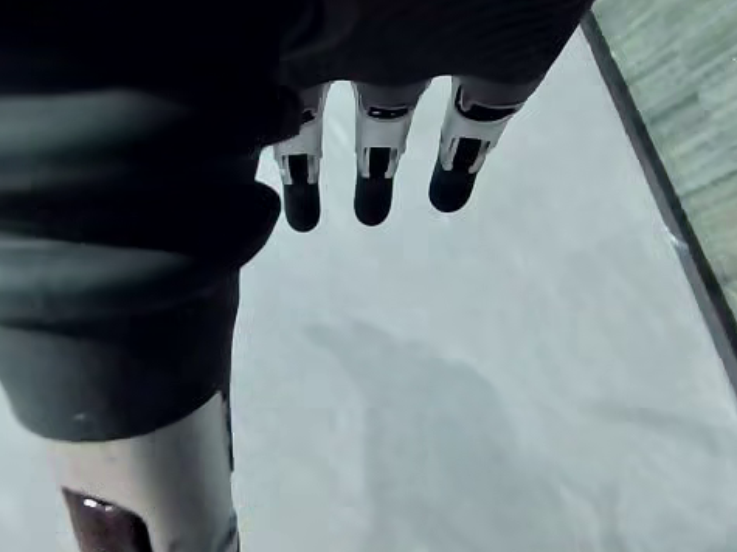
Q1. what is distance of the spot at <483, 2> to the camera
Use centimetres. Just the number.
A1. 6.7

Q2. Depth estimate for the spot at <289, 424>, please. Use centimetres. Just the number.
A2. 20.2

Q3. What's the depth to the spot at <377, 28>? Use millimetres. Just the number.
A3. 67

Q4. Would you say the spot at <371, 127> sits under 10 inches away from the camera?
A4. yep

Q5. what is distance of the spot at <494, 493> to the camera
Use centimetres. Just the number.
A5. 26.3

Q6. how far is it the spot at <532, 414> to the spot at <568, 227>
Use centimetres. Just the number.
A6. 20.6

